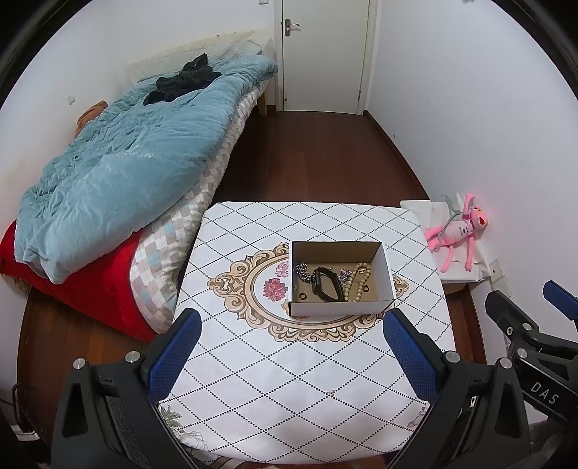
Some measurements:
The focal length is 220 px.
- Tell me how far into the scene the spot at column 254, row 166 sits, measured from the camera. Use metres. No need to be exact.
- 1.40 m
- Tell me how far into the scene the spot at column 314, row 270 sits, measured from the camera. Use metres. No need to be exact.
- 0.41 m
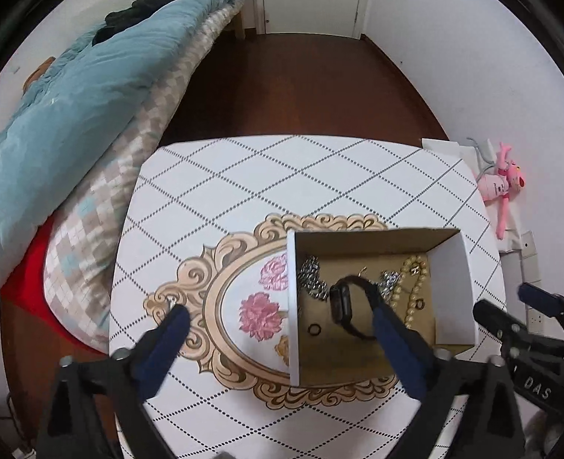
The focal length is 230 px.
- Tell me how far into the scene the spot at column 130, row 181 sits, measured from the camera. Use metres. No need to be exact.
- 0.31 m
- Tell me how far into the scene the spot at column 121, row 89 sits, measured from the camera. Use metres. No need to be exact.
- 0.25 m
